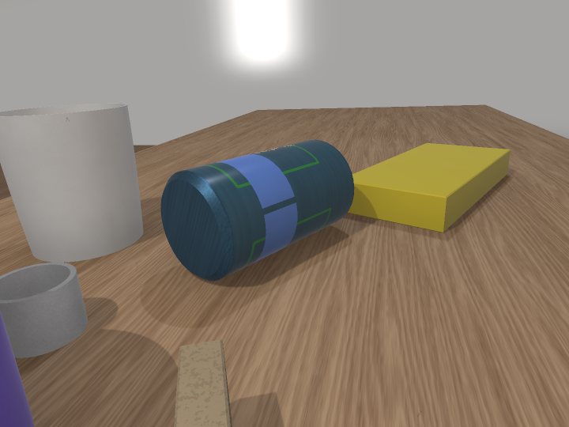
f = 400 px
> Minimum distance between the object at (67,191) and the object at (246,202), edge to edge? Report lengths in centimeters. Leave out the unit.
4.7
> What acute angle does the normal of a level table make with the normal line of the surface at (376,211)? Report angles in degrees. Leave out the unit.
90
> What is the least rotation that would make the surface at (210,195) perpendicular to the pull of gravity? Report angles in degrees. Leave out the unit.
57
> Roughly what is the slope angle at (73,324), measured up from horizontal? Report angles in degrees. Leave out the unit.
89
